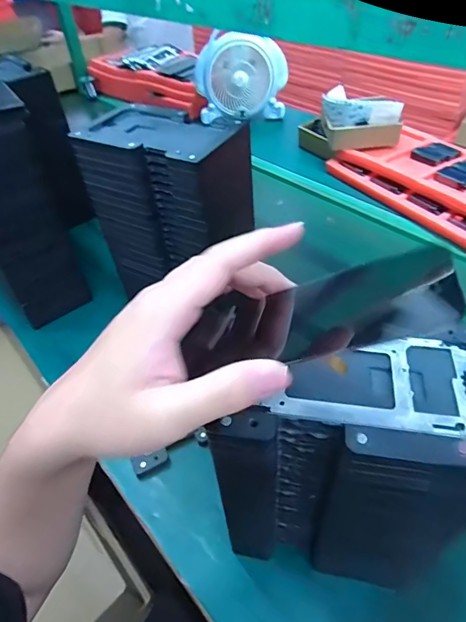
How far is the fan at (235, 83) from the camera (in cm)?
124.5
